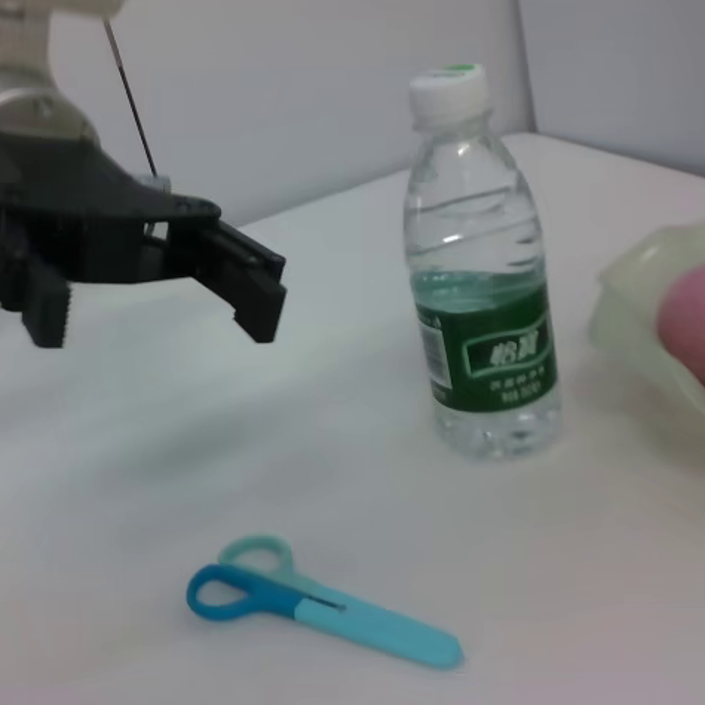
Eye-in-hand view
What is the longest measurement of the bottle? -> 175 mm
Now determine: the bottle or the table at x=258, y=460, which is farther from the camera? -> The table
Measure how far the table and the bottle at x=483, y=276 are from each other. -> 161 mm
